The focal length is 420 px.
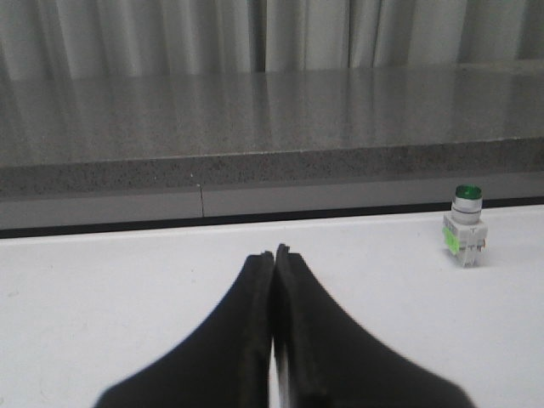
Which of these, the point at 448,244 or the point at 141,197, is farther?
the point at 141,197

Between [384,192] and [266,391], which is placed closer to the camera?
[266,391]

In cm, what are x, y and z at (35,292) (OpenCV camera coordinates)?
(-24.4, 11.1, 43.2)

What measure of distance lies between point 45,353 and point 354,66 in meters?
0.937

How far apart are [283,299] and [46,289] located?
0.417m

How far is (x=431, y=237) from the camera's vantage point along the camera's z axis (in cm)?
48.9

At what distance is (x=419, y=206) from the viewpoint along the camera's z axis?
0.554 m

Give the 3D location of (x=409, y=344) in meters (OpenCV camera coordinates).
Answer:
(0.113, 0.132, 0.346)

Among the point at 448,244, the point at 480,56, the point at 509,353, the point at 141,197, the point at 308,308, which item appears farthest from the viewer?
the point at 480,56

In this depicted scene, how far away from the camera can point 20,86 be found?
0.992 meters

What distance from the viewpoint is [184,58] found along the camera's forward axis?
1056 mm

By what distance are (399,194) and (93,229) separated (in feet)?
1.321

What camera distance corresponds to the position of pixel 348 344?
0.072 m

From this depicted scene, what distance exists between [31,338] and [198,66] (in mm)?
802

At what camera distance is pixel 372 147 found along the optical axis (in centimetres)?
50.5

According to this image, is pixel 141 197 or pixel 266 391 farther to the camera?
pixel 141 197

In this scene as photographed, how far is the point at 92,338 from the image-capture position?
369mm

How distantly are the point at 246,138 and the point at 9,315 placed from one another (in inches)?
12.79

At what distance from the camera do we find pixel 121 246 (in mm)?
510

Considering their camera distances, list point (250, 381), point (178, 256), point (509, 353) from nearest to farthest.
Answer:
point (250, 381) → point (509, 353) → point (178, 256)

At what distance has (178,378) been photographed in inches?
2.42

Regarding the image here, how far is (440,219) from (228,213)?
0.887ft

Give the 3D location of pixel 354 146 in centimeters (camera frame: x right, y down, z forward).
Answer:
(10.0, -4.7, 50.8)
